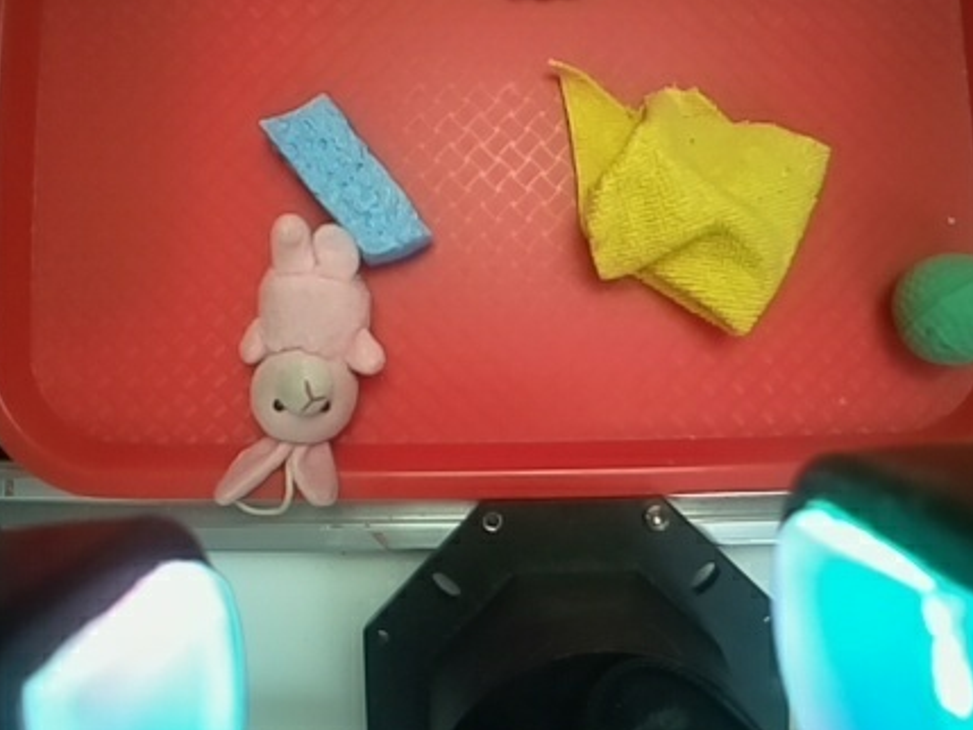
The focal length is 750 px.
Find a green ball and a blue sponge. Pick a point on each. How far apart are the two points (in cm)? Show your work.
Green ball: pixel (951, 311), depth: about 26.7 cm
Blue sponge: pixel (345, 177), depth: about 26.2 cm
Difference in the image plane: about 22.4 cm
Depth difference = 26.7 - 26.2 = 0.5 cm
Distance = sqrt(difference in the image plane^2 + depth difference^2) = sqrt(22.4^2 + 0.5^2) = 22.4 cm
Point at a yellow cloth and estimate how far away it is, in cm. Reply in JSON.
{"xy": [699, 205], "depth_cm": 24.3}
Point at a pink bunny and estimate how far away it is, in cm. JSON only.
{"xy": [305, 366], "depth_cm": 24.7}
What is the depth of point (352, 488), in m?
0.265
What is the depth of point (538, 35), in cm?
28.9
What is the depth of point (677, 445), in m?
0.279
